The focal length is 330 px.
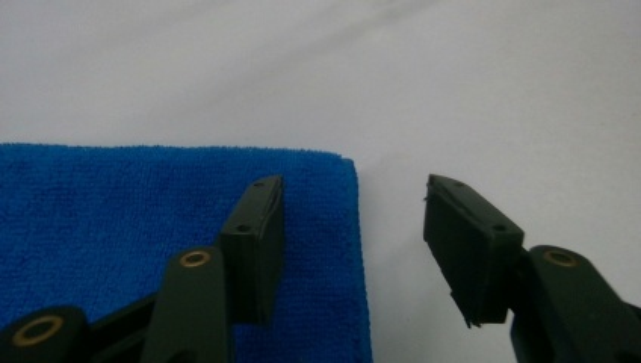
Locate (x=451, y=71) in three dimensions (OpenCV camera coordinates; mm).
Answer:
(70, -58, 172)

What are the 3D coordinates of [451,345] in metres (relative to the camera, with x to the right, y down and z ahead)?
(0.047, 0.059, 0.116)

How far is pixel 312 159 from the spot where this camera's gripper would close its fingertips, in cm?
2.0

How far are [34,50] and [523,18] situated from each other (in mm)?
274

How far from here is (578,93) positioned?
0.551 feet

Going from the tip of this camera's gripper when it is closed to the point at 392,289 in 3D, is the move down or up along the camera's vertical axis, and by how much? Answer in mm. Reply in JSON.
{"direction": "down", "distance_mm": 35}

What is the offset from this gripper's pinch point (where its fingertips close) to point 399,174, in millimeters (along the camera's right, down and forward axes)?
(25, -9, 33)

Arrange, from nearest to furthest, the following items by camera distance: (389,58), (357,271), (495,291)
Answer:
(495,291)
(357,271)
(389,58)

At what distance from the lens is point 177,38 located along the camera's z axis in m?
0.178

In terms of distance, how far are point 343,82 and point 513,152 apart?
88 millimetres

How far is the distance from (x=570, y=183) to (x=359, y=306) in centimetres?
11.8

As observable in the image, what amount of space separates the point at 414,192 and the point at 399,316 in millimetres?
51

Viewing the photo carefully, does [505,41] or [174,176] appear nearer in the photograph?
[174,176]

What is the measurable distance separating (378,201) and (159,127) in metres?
0.107

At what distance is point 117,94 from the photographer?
161 millimetres

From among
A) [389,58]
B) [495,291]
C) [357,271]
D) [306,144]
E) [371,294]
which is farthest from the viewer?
[389,58]

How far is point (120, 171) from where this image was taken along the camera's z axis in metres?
0.131

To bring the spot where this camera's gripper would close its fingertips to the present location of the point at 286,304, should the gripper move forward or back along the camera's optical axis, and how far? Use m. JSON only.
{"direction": "back", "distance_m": 0.019}

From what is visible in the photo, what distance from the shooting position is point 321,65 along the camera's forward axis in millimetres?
172

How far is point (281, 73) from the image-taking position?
169mm

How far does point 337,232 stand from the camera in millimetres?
103

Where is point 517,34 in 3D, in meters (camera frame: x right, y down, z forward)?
(0.114, -0.084, 0.186)

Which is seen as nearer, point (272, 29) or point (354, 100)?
point (354, 100)

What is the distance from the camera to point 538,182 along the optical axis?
0.476 feet

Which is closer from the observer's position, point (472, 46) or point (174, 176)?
point (174, 176)

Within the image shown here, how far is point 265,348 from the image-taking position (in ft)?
0.294

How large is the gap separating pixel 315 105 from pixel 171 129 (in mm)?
69
